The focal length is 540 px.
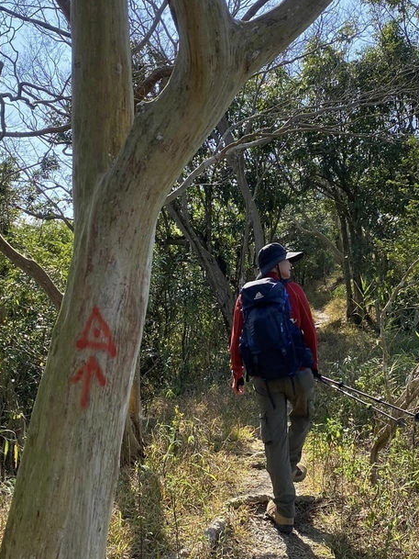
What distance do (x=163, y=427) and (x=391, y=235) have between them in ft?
25.8

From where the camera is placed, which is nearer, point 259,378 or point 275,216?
point 259,378

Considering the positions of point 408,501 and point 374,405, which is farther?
point 374,405

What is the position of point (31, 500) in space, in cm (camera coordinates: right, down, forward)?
(-70, 87, 220)

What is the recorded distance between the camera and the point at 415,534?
11.7 ft

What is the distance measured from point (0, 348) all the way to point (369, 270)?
870 cm

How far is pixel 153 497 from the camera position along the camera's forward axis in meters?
4.36

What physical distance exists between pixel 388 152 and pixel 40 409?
11.2 m

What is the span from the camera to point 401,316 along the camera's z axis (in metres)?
7.71

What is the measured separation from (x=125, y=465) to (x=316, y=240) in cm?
1257

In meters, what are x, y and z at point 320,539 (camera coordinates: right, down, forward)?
(0.81, 1.87, 4.01)

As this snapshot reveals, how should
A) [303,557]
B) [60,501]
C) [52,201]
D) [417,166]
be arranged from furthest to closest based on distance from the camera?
[52,201] → [417,166] → [303,557] → [60,501]

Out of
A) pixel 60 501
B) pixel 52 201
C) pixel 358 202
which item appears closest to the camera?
pixel 60 501

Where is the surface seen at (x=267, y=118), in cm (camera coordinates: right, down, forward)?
(89, -247, 824)

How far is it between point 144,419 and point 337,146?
8.38 m

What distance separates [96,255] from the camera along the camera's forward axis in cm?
234

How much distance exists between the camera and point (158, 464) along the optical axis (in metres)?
5.02

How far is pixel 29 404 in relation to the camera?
21.3ft

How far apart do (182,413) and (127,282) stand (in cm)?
504

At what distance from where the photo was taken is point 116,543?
3.65 m

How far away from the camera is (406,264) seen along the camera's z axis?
5.07 metres

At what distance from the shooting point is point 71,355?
2284 mm

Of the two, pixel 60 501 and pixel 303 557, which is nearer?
pixel 60 501
